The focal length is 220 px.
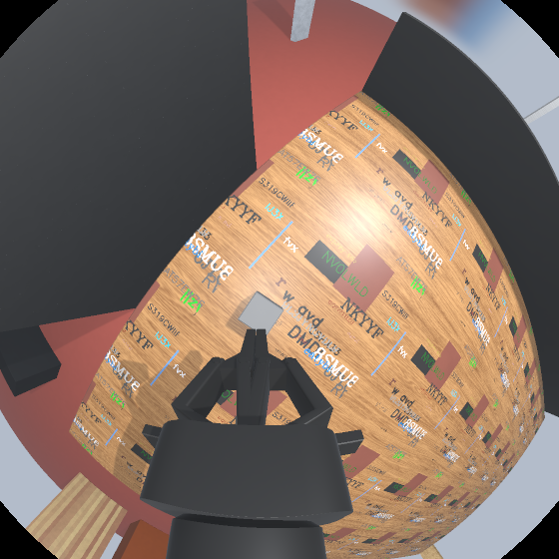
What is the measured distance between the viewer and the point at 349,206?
1.057ft

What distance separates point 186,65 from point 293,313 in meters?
0.60

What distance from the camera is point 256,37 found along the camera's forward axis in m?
1.25

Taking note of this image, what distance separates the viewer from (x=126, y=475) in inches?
11.16

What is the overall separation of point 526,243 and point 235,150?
3.490ft

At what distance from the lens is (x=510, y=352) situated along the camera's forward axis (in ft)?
1.13

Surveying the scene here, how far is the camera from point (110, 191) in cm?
44.6

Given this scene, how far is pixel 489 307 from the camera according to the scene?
0.34 meters

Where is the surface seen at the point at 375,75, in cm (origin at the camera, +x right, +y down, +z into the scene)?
(20.5, -43.5, 29.7)

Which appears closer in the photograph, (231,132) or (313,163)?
(313,163)

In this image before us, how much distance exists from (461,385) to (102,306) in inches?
50.51

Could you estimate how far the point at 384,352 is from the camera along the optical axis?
32.1 cm

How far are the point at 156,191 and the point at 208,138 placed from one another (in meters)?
0.25

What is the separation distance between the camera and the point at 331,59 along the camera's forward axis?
1279 mm

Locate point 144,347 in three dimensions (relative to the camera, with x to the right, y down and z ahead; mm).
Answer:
(-217, 110, 299)

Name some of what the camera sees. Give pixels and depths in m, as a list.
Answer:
- cube [261, 312]: 0.270 m

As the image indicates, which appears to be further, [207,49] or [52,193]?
[207,49]

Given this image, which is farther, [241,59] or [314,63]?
[314,63]
